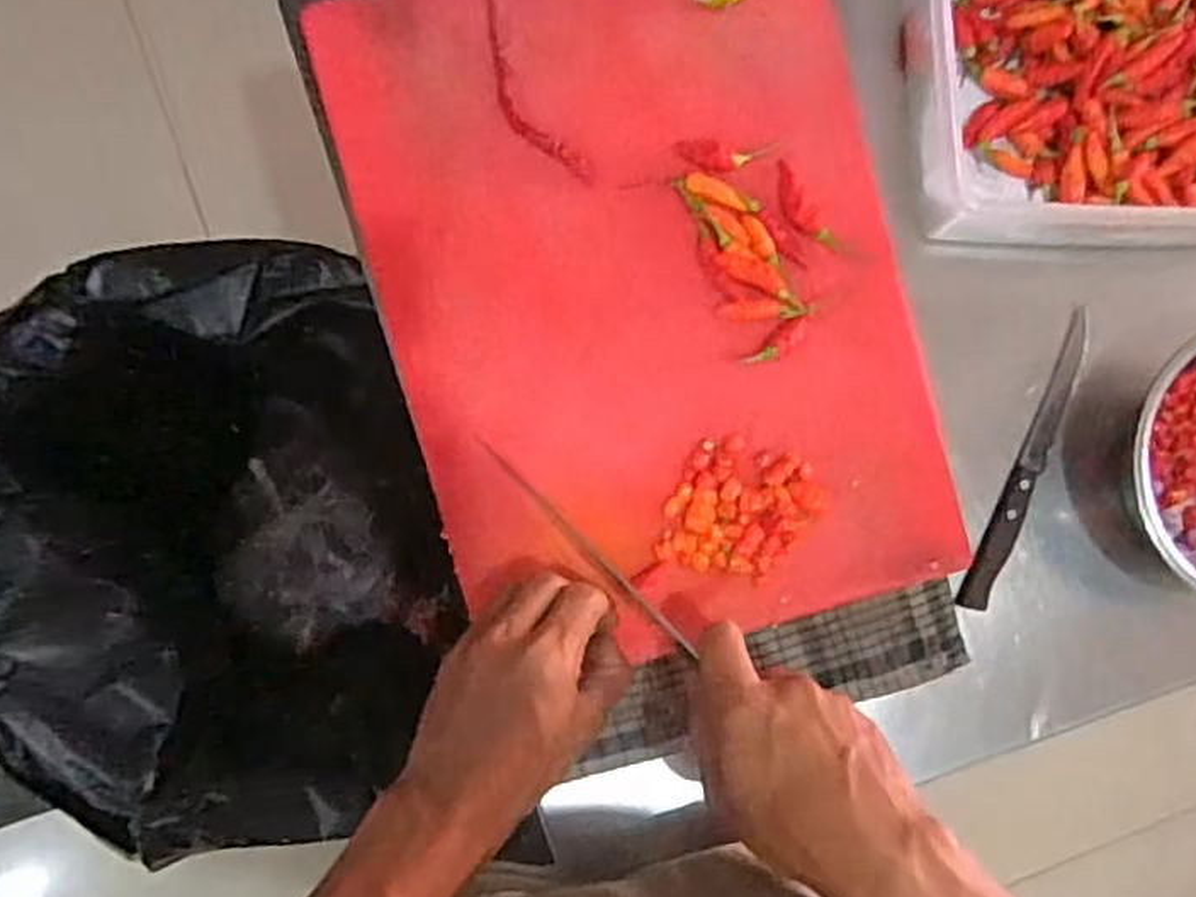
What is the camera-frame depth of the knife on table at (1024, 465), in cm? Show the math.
Edge pixels: (1086, 321), (965, 611)
Real size across the view ~ 19.3 cm
Apparent size = sqrt((1086 - 965)**2 + (611 - 321)**2) = 314 px
Focal length ~ 950 px
Distance = focal length * real size / apparent size = 950 * 19.3 / 314 = 58.4 cm
